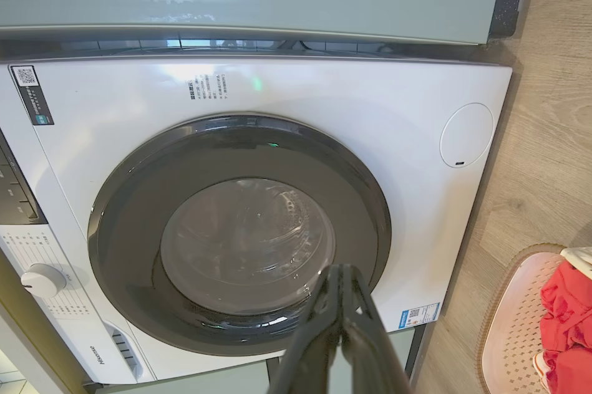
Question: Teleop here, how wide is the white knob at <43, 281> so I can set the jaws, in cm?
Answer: 5.4 cm.

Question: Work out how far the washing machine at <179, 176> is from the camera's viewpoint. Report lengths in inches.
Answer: 17.9 in.

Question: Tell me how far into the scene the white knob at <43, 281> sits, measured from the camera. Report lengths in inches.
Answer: 18.3 in.

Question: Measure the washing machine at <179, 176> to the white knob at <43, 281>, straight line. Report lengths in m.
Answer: 0.278 m.

